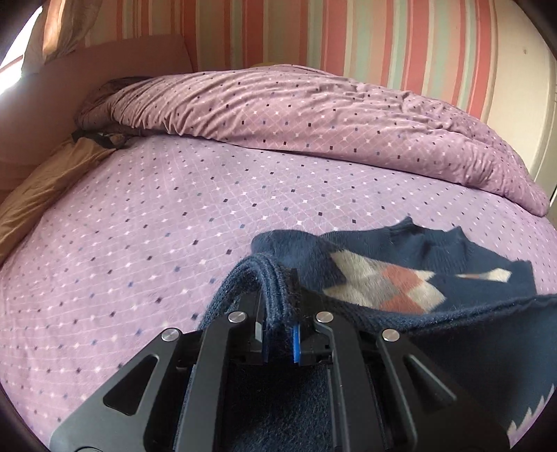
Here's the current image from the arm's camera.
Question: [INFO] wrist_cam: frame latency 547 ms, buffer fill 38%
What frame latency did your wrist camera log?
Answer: 547 ms

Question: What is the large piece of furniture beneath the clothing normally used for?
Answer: Sleeping or resting

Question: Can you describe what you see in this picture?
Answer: A black gripper is holding part of a dark navy garment with a diamond pattern, which lies on a bed with pink spotted bedding in front of a striped backdrop.

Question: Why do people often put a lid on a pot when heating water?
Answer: A lid traps heat and steam, so the water boils sooner.

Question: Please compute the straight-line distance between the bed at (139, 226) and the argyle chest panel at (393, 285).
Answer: 37.3 cm

